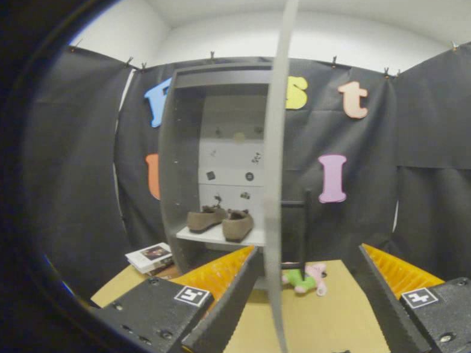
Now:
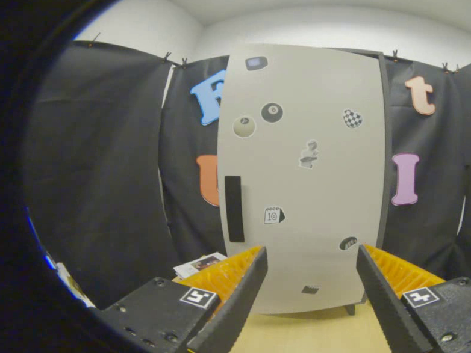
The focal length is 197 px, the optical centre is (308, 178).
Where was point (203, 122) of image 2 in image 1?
[153, 124]
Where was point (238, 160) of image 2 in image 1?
moved
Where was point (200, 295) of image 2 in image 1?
on the gripper
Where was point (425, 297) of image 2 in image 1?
on the gripper
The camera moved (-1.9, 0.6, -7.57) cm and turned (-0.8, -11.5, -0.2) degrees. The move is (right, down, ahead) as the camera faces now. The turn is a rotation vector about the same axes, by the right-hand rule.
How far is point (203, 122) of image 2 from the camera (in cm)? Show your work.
Same point in image 1: (153, 124)
Lens distortion: too large to triangulate
Depth by eye ≈ 103.0 cm
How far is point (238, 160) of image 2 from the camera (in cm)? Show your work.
Same point in image 1: it moved, so can't triangulate
Depth by eye ≈ 31.2 cm
